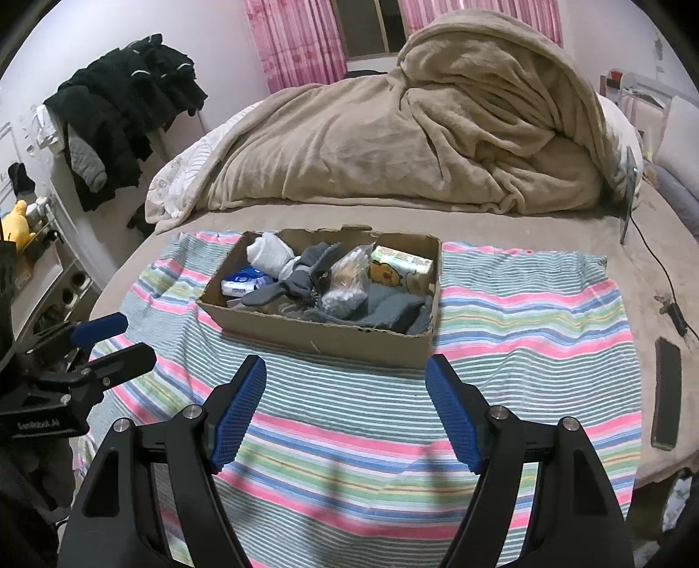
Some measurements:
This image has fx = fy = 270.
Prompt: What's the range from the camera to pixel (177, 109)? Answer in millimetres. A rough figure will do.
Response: Maybe 1207 mm.

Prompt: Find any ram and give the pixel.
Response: I can't tell, because I don't see any ram.

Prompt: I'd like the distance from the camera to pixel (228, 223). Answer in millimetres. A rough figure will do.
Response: It's about 581 mm away.

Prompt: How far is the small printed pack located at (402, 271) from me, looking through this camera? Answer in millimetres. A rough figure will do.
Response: I'd say 269 mm.

